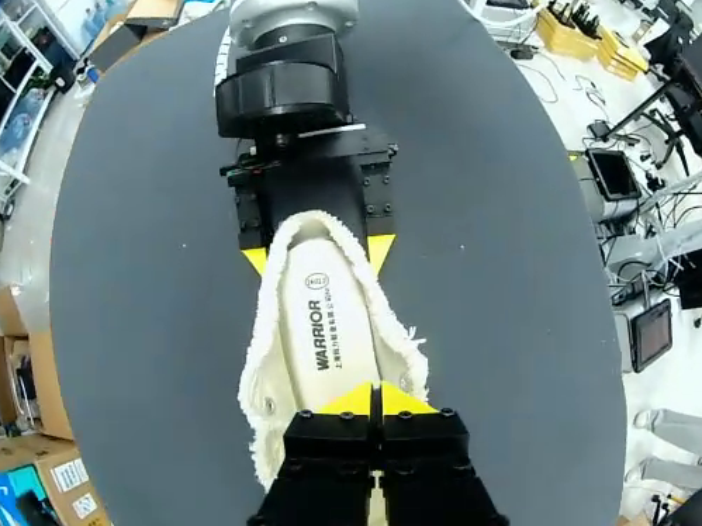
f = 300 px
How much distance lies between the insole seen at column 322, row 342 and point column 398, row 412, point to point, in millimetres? The estimated distance from point column 398, row 412 to the insole seen at column 322, row 342 is 132 mm.
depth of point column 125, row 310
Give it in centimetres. The distance from the camera to point column 125, row 310 is 24.2 cm.
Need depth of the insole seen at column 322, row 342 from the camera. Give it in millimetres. The estimated depth of the insole seen at column 322, row 342 from the camera is 210 mm.
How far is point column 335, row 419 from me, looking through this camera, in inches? The distance between the lens and point column 335, row 419 is 3.1 in.
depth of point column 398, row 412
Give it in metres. In this image, the depth of point column 398, row 412 is roughly 0.082 m.
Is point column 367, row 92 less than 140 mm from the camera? no
